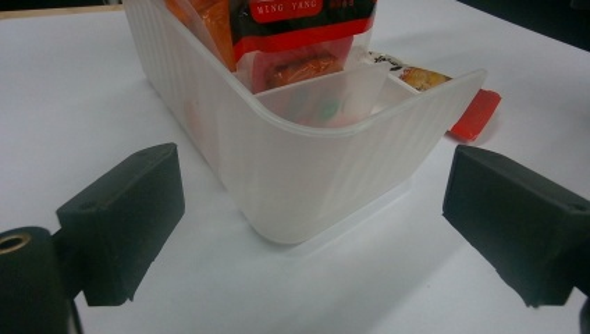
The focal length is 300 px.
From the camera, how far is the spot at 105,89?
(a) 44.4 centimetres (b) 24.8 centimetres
(b) 24.8 centimetres
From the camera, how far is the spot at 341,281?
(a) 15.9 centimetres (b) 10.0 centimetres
(a) 15.9 centimetres
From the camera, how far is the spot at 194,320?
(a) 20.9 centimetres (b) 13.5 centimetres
(b) 13.5 centimetres
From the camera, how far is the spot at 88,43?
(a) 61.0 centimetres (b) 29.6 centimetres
(b) 29.6 centimetres
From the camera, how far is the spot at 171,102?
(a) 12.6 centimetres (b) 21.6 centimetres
(b) 21.6 centimetres
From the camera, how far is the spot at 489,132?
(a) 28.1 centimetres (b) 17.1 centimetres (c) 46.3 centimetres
(a) 28.1 centimetres
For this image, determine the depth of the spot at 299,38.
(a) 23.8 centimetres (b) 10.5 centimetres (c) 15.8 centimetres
(c) 15.8 centimetres
